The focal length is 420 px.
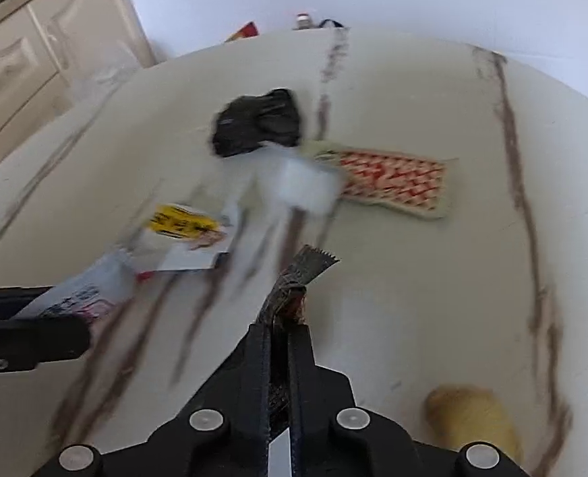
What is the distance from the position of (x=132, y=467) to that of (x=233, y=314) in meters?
0.11

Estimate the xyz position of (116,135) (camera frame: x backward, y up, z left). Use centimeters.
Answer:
(-29.1, 7.9, 13.4)

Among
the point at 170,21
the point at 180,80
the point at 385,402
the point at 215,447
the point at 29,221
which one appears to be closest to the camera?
the point at 215,447

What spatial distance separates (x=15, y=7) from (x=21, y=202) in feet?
2.87

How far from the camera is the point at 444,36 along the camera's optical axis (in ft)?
3.41

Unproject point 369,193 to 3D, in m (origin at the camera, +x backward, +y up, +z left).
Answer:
(-0.197, 0.021, -0.036)

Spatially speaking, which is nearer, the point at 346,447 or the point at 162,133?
the point at 346,447

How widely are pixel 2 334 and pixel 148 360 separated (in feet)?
0.22

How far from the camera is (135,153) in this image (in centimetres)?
26.5

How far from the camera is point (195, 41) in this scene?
123.6 centimetres

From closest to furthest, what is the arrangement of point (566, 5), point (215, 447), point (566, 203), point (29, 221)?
1. point (215, 447)
2. point (566, 203)
3. point (29, 221)
4. point (566, 5)

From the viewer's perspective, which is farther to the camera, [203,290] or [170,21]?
[170,21]

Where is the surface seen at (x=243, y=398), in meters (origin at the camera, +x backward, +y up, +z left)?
(-0.083, -0.034, 0.010)

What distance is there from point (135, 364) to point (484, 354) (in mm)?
141

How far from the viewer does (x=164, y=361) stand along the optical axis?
0.16 meters

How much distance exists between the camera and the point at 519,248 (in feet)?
0.54

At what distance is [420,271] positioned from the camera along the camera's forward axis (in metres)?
0.17

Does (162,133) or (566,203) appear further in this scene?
(162,133)

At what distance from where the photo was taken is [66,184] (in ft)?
0.87

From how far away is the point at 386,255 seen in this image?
17.6 centimetres

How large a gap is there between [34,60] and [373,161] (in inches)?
41.22

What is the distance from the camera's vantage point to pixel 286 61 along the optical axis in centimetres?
30.1

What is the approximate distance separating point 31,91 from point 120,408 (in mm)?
1041
